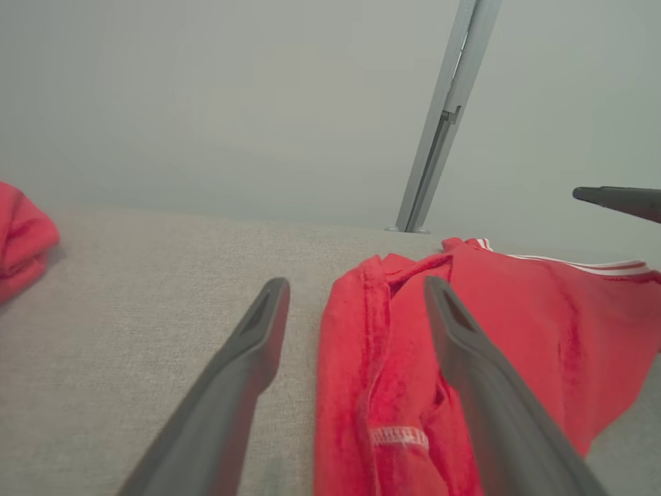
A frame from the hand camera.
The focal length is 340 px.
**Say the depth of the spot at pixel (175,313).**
Roughly 0.229 m.

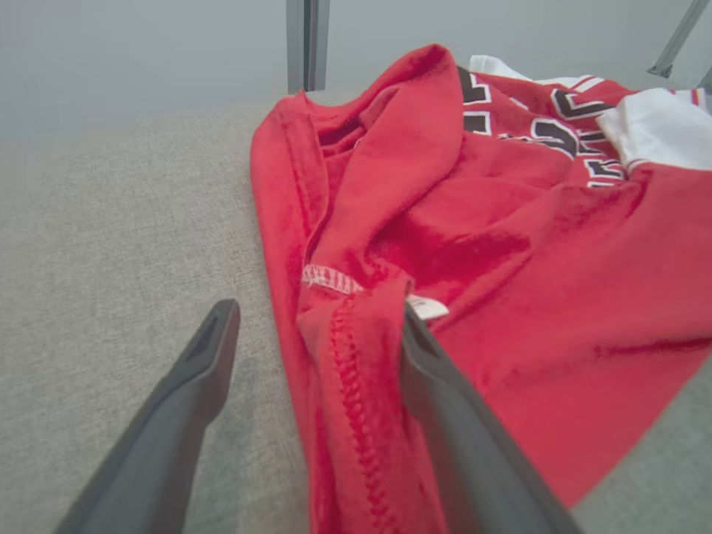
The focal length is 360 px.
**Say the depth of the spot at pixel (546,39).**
Roughly 0.788 m.

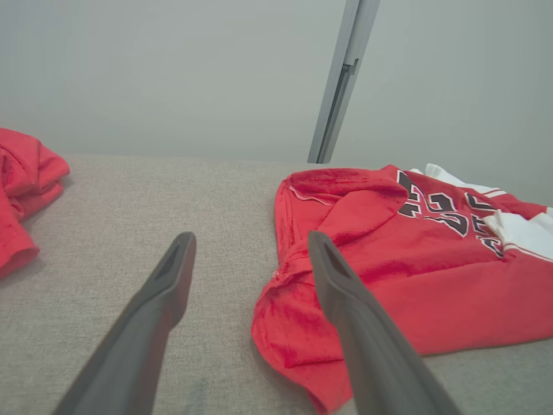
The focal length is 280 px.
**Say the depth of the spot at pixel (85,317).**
Roughly 0.169 m.

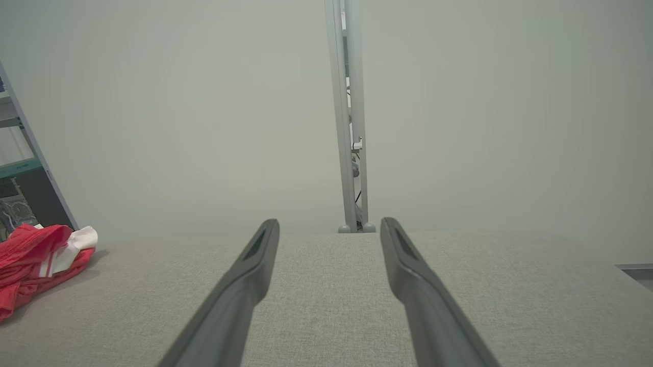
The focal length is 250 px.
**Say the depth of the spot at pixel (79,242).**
Roughly 0.460 m.

